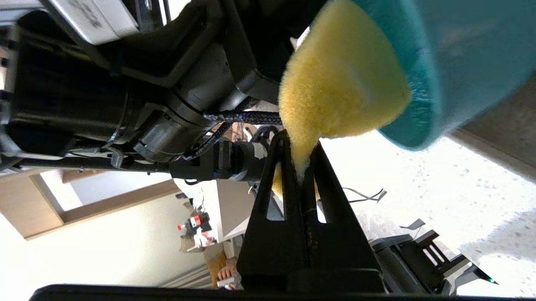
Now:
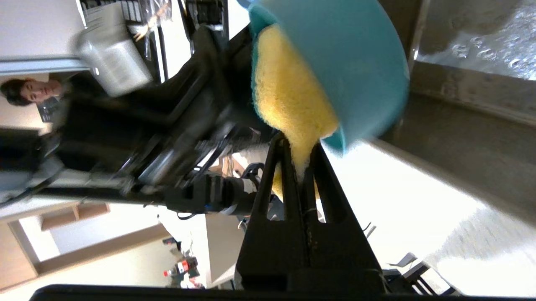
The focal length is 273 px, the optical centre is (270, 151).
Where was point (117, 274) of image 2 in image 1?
[135, 224]
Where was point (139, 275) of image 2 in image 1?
[154, 227]
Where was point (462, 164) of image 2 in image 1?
[524, 141]
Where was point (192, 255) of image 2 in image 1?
[204, 211]
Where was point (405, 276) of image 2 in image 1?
[417, 241]
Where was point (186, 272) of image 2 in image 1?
[199, 227]
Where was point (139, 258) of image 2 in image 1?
[154, 210]
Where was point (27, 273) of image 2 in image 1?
[52, 222]
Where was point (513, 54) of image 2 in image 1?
out of view
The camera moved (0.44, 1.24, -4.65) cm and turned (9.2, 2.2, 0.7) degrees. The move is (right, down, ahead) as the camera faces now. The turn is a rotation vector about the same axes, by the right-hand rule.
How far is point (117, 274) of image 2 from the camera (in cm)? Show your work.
In image 1: (135, 224)
Lens distortion: small
With the camera's turn undone = (135, 224) rotated by (-9.2, -2.2, -0.7) degrees = (114, 278)
Parallax in y = 278 - 274 = 4 px, too small to triangulate
Estimated depth ≈ 317.9 cm
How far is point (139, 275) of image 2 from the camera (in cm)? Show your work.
In image 1: (154, 227)
Lens distortion: small
With the camera's turn undone = (154, 227) rotated by (-9.2, -2.2, -0.7) degrees = (135, 280)
Parallax in y = 280 - 275 = 5 px, too small to triangulate
Estimated depth ≈ 332.9 cm
